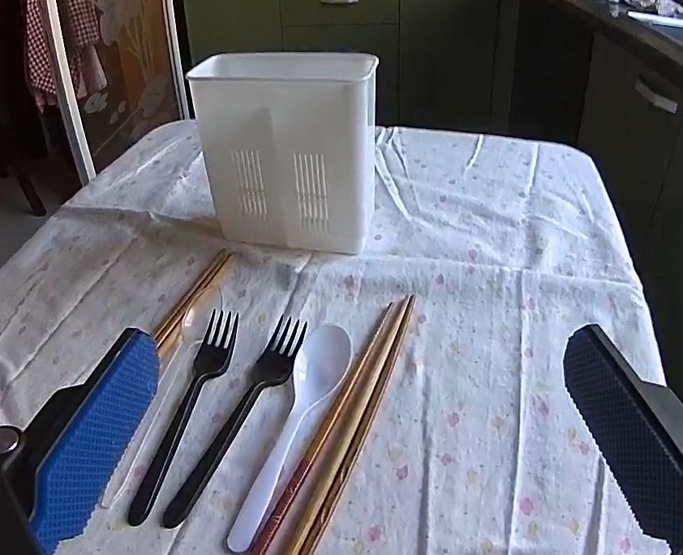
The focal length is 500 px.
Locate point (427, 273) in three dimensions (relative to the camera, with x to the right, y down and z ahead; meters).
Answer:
(0.069, -0.002, 0.400)

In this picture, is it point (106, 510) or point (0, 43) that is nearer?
point (106, 510)

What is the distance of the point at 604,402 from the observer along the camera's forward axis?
3.57 inches

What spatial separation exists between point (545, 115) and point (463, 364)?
1253 mm

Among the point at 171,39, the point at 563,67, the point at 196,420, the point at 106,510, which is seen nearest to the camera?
the point at 106,510

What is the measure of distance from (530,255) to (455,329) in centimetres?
11.6

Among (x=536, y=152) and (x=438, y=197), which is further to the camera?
(x=536, y=152)

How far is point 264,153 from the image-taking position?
0.380m

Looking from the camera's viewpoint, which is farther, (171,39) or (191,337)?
(171,39)

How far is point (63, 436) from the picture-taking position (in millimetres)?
76

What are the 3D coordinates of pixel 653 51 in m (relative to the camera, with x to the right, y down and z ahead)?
(0.553, -0.376, 0.687)

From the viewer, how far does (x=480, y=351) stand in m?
0.344

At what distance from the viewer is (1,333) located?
362mm

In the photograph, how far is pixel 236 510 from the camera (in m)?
0.262

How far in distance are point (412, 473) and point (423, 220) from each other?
0.840 feet

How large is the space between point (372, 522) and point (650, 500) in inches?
8.38

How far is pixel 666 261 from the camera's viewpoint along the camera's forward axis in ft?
2.432

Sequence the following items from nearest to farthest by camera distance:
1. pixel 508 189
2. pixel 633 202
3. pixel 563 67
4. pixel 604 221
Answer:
pixel 604 221 → pixel 508 189 → pixel 633 202 → pixel 563 67

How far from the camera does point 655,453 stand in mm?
71

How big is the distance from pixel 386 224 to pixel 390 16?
1.611 m

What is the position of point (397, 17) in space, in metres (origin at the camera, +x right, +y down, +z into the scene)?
(0.216, -1.005, 1.751)

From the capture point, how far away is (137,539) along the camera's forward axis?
0.800 feet

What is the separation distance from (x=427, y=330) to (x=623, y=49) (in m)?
0.816
